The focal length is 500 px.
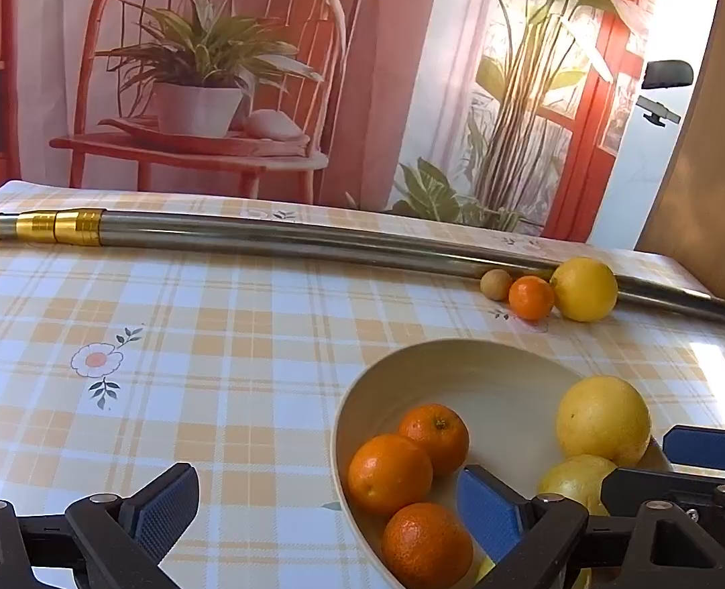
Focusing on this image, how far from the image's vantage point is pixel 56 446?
0.20 metres

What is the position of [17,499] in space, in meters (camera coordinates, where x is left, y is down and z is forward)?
(0.154, 0.088, 0.171)

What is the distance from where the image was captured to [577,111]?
0.76 m

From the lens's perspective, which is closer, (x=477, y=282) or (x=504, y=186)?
(x=477, y=282)

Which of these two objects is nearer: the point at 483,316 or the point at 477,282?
the point at 483,316

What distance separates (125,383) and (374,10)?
2.126 ft

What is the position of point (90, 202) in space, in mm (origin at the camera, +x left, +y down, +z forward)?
(264, -98, 437)

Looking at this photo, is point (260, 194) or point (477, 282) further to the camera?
point (260, 194)

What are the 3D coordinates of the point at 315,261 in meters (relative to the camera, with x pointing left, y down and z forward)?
(0.038, -0.027, 0.404)

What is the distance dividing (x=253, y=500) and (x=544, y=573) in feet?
0.55

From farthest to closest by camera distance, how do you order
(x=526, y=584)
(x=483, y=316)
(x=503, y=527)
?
1. (x=483, y=316)
2. (x=503, y=527)
3. (x=526, y=584)

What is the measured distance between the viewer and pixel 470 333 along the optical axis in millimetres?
362

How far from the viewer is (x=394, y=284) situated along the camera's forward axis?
1.311ft

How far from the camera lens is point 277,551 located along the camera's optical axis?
7.39 inches

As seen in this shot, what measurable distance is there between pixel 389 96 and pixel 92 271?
56.0 centimetres

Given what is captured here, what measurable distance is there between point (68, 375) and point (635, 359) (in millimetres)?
422

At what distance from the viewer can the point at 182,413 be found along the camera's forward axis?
24.1 centimetres

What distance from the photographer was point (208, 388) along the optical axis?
261 millimetres

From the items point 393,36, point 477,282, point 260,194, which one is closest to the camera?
point 477,282

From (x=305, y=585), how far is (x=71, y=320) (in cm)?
22.1

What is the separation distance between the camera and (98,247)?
362 mm

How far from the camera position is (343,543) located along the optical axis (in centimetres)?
19.8

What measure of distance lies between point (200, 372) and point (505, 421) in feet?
0.58
